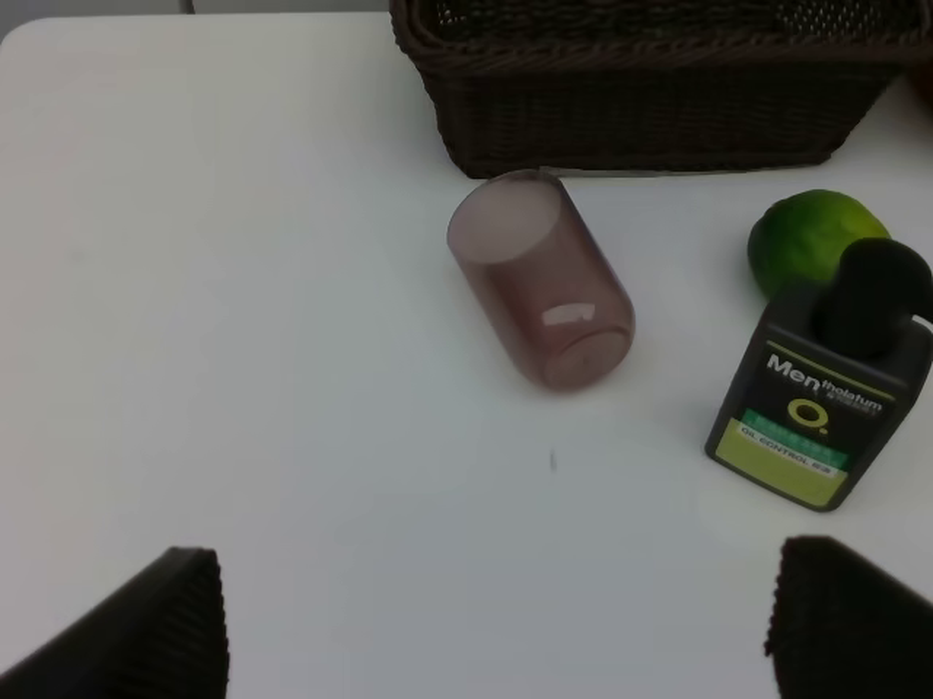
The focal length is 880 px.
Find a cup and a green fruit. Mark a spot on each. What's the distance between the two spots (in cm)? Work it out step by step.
Cup: at (543, 278), depth ≈ 40.9 cm
Green fruit: at (815, 241), depth ≈ 43.9 cm
Difference across the image ≈ 13.8 cm
Depth difference = 43.9 - 40.9 = 3.0 cm
Distance = √(difference across the image² + depth difference²) = √(13.8² + 3.0²) = 14.1 cm
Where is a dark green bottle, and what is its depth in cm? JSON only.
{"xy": [830, 393], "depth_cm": 33.9}
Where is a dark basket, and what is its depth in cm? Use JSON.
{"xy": [643, 89], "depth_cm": 47.0}
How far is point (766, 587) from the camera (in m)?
0.385
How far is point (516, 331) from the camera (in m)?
0.420
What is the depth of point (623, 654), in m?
0.367
